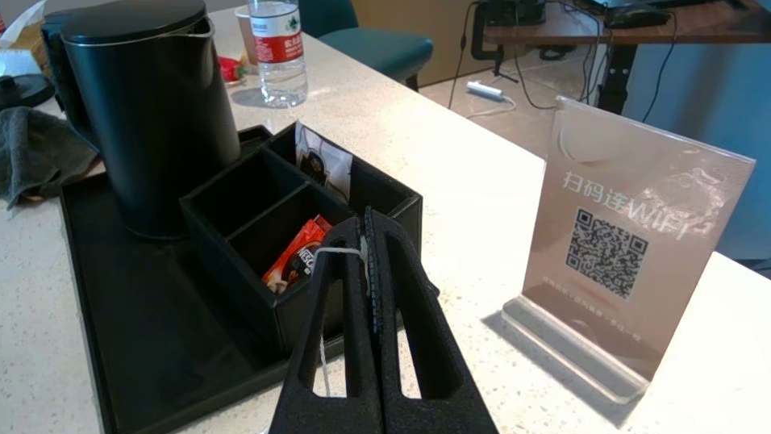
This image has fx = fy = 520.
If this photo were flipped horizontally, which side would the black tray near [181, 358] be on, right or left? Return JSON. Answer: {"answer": "right"}
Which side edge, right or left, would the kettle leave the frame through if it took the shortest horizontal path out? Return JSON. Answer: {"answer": "left"}
